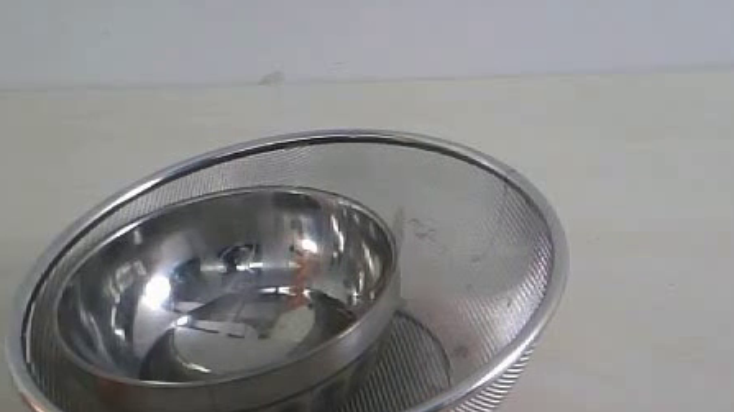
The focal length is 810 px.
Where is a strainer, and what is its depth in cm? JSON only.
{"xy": [480, 238], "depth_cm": 35.6}
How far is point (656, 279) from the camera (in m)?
0.384
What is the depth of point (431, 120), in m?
0.543
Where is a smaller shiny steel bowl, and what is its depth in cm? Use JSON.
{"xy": [235, 302], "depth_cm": 33.4}
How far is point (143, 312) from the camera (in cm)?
31.2
